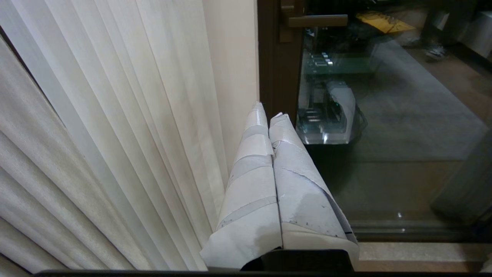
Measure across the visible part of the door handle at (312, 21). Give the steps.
Physical size ≈ 13.9 cm
Edges: (281, 21), (347, 21)
Size in pixels = 347 - 281 = 66 px
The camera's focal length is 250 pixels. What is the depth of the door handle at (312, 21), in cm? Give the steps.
Depth = focal length * physical size / size in pixels = 250 * 13.9 / 66 = 52.7 cm
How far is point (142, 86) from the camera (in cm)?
42.7
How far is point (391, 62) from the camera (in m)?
0.601
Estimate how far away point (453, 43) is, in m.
0.572
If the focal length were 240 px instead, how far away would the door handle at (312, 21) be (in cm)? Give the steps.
Depth = focal length * physical size / size in pixels = 240 * 13.9 / 66 = 50.5 cm
